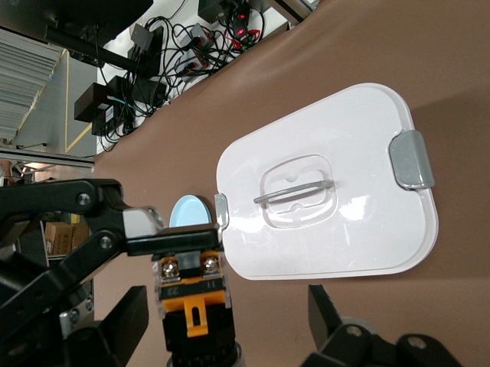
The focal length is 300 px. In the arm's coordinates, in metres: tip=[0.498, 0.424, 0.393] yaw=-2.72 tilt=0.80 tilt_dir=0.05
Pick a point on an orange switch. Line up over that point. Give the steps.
Orange switch: at (191, 294)
Where the gripper would land: (382, 257)
Error right in the image ≈ 0.019 m (as if seen from straight overhead; perspective puts the point's pixel left of the landing spot)
Error up in the image ≈ 0.007 m (as if seen from straight overhead; perspective puts the point's pixel below the landing spot)
Image right, in the arm's axes = (cos(yaw), sin(yaw)) = (cos(-2.72), sin(-2.72)) = (-0.912, -0.409)
Image up, in the arm's axes = (-sin(yaw), cos(yaw)) = (0.409, -0.912)
Move = error right × image right + error up × image up = 0.019 × (-0.912, -0.409) + 0.007 × (0.409, -0.912) = (-0.014, -0.014) m
New position = tip + move = (0.498, 0.424) + (-0.014, -0.014) = (0.484, 0.410) m
Distance to move = √((-0.014)² + (-0.014)²) = 0.01980 m
Already lined up (within 0.02 m)? 0.01980 < 0.02, so yes
